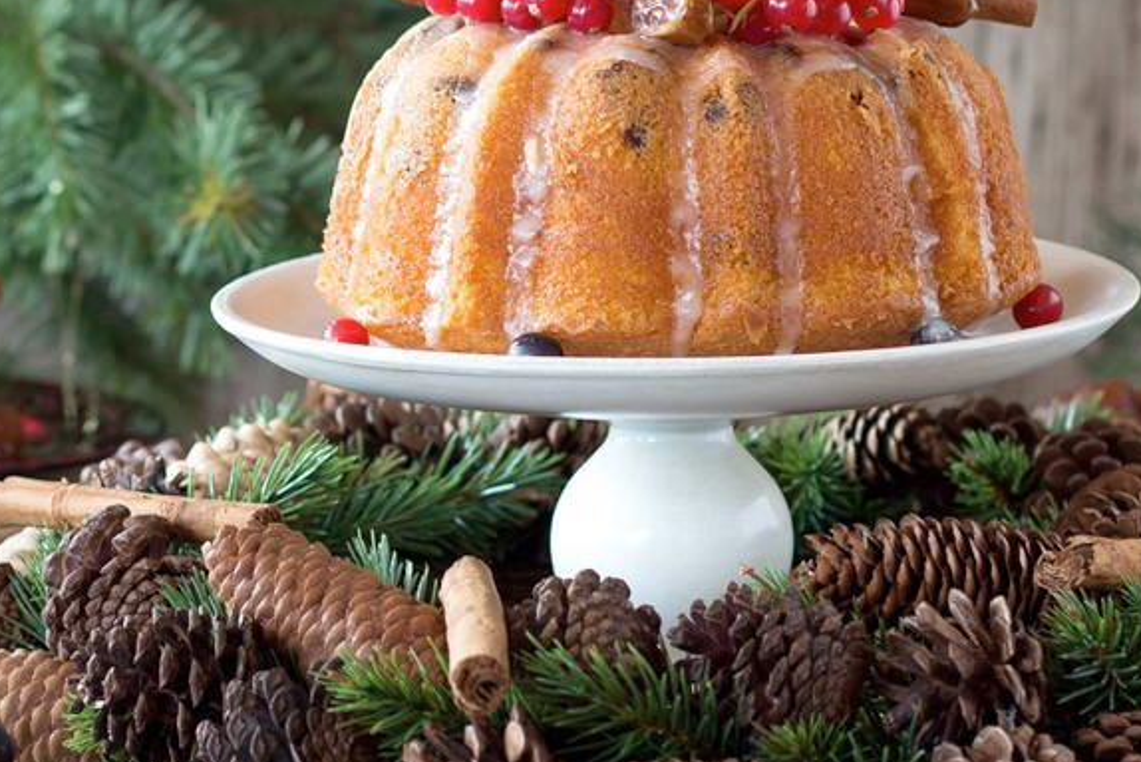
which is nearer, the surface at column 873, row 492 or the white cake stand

The white cake stand is nearer the lens.

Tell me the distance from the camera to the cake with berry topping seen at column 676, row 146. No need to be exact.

It's 40 in away.

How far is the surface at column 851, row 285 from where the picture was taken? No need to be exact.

40 in.

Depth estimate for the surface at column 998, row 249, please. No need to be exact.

42 in, roughly.

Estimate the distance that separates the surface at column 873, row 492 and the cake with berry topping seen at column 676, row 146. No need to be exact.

About 8 in, straight-line.

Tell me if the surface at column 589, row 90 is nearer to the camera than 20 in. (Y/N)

N

